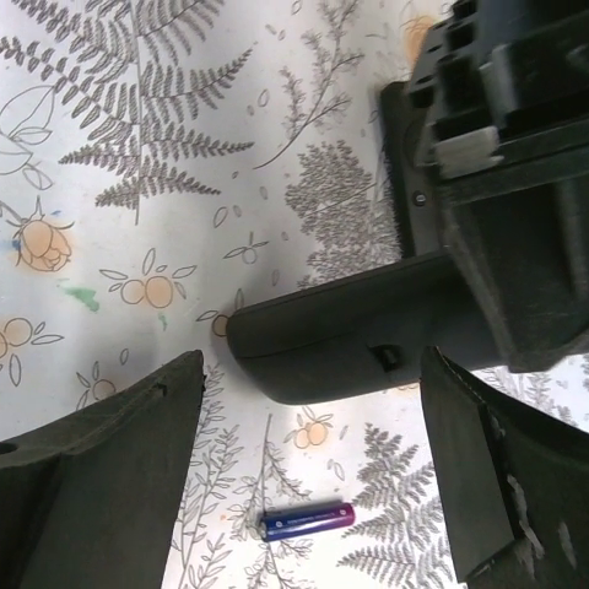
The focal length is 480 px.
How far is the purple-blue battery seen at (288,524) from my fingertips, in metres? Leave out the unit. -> 0.093
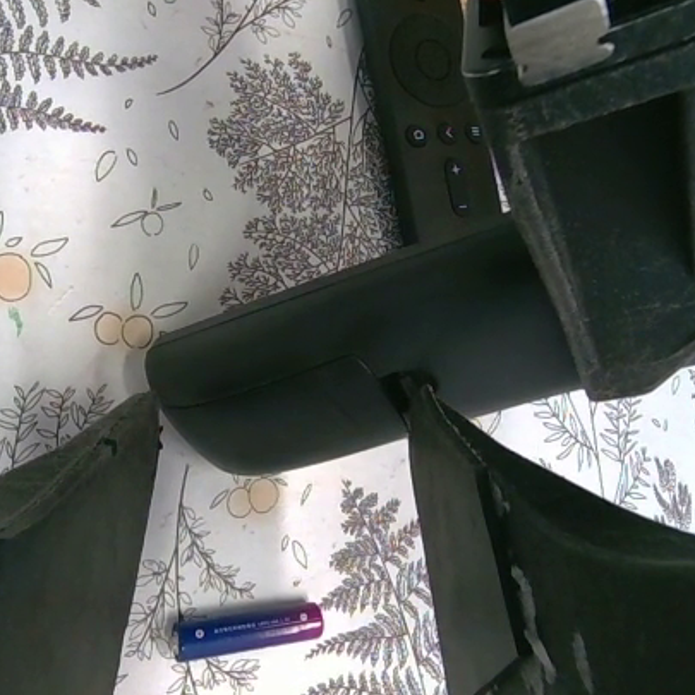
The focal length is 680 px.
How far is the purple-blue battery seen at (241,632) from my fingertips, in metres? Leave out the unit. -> 0.076
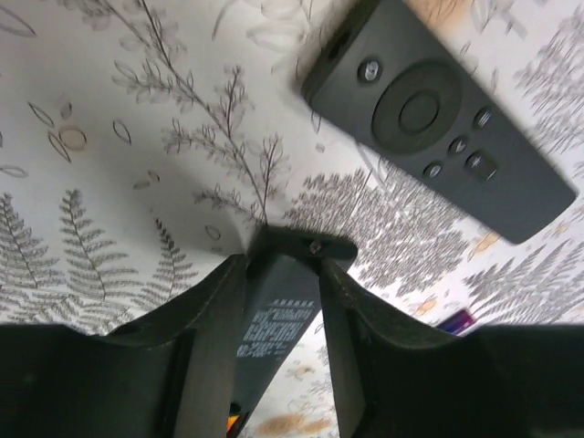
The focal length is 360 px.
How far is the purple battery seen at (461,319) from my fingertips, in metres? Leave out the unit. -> 0.159
